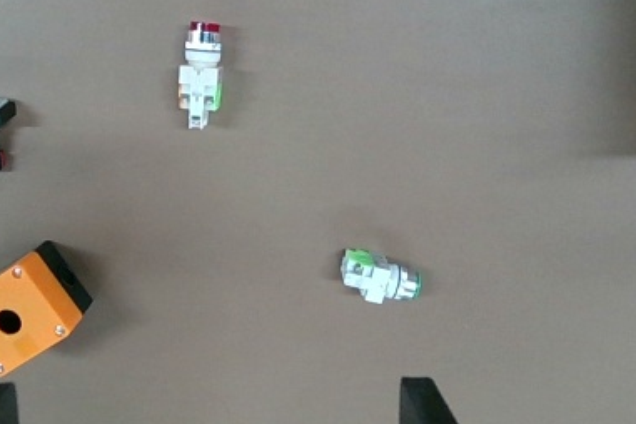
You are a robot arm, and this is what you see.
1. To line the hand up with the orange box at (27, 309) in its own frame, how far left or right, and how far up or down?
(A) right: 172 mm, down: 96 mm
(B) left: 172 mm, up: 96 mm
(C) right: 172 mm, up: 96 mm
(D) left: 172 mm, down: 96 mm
(D)
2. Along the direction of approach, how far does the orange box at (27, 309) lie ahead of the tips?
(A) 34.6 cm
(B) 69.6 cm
(A)
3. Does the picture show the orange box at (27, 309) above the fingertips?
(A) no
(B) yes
(B)
